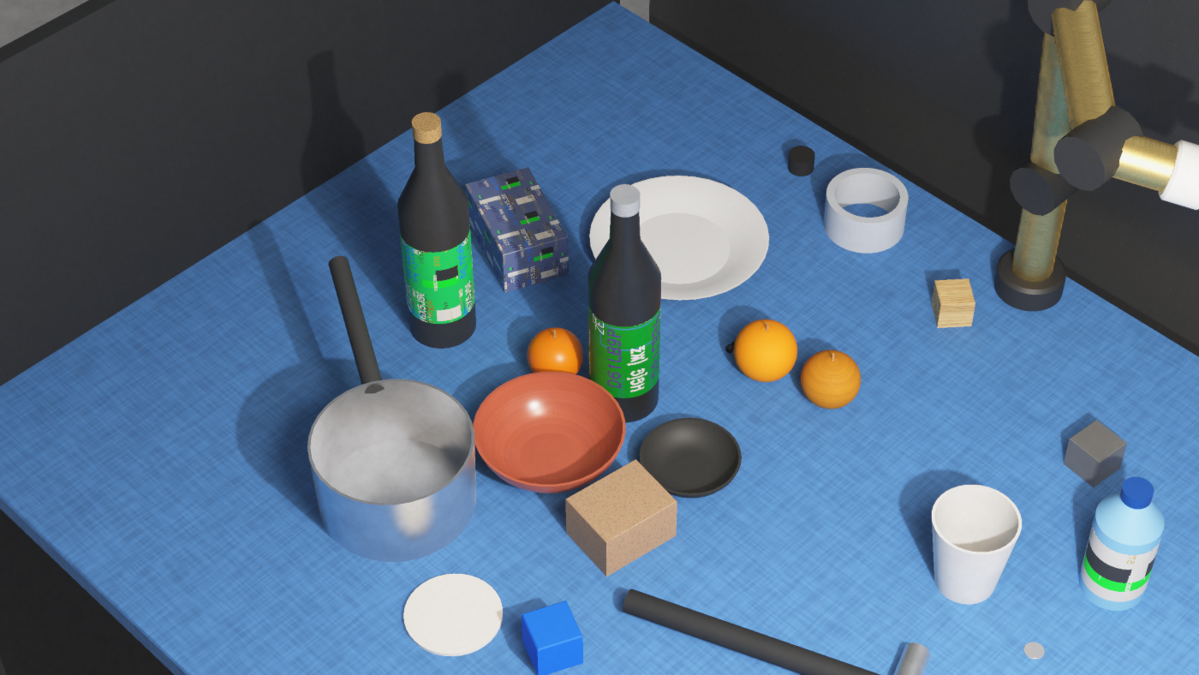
> Is the breadth of the bowl seen at (691, 456) smaller than 0.49 feet? Write 1 for yes and 0 for no.
1
> How far does the pot lie from the point of view of this shot, in feet? Use a full sentence.
The pot has a depth from the camera of 7.6 feet.
